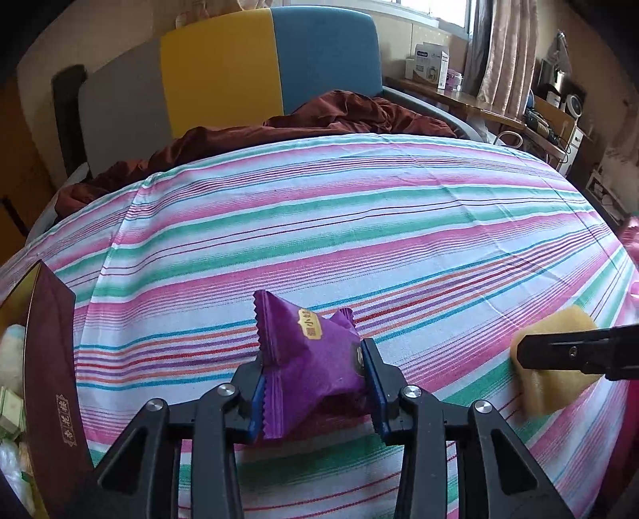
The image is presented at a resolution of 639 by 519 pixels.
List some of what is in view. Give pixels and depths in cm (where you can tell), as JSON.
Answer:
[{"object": "purple snack packet", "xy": [316, 347], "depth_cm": 9.0}, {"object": "dark red open box", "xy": [52, 359]}, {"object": "rumpled brown blanket", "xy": [320, 116], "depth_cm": 39.1}, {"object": "sponge", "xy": [553, 393]}, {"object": "striped sheet", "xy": [360, 224], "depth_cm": 18.8}]

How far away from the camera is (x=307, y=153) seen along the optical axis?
0.266 meters

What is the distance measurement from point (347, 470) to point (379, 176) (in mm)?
252

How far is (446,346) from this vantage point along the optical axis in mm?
126

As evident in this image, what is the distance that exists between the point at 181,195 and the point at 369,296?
0.700 feet

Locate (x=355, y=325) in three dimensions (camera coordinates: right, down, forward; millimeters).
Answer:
(21, 26, 133)

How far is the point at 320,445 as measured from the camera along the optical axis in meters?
0.095

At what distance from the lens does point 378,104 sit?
18.06 inches

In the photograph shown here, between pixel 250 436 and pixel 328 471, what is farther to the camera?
pixel 328 471

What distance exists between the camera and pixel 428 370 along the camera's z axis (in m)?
0.118

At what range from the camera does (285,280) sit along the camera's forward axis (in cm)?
15.4

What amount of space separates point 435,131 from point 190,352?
0.605 m

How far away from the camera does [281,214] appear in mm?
194

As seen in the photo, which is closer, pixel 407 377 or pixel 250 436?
pixel 250 436

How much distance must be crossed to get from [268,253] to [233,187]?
10.5cm

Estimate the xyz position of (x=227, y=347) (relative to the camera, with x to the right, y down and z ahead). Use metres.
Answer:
(-0.050, 0.038, 0.125)

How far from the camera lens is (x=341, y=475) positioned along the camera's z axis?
0.085m

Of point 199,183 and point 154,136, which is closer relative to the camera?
point 199,183
